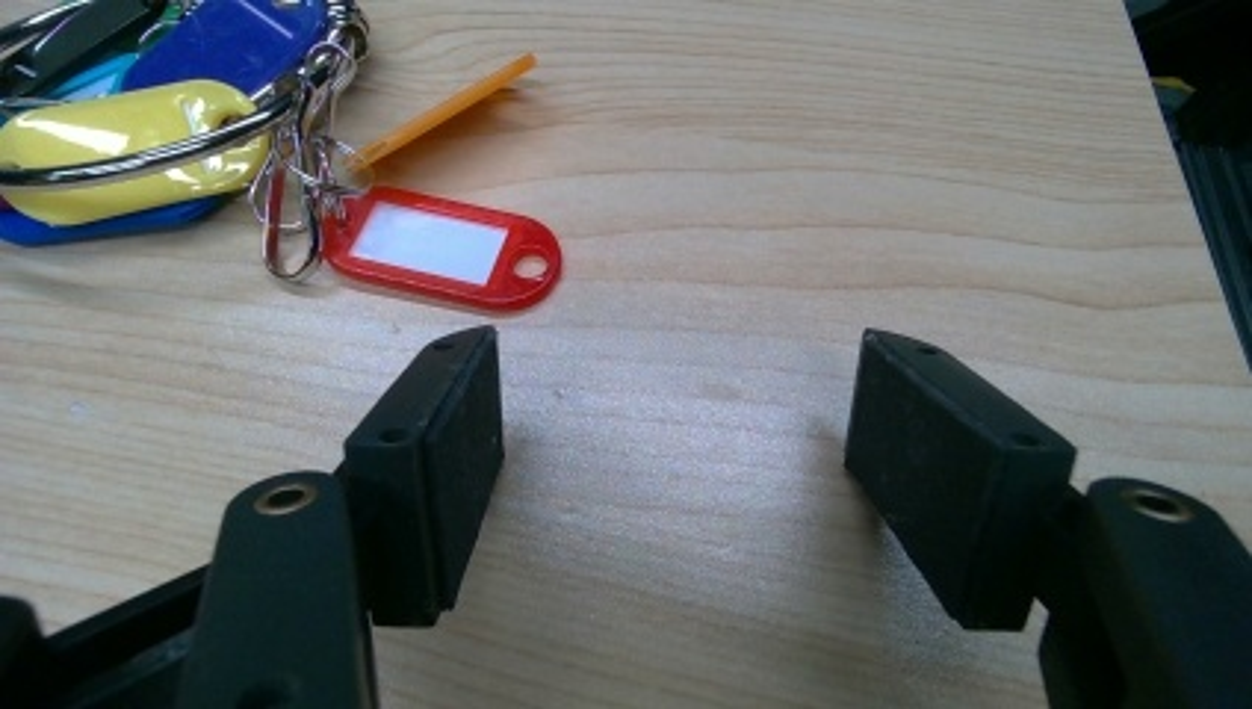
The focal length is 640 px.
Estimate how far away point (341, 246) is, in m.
0.125
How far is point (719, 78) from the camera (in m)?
0.153
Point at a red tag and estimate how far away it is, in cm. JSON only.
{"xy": [444, 249], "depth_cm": 12.6}
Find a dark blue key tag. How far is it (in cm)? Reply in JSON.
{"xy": [240, 39], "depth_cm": 13.3}
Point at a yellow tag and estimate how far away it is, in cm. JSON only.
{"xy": [84, 131], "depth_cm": 11.7}
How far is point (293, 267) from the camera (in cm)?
12.6
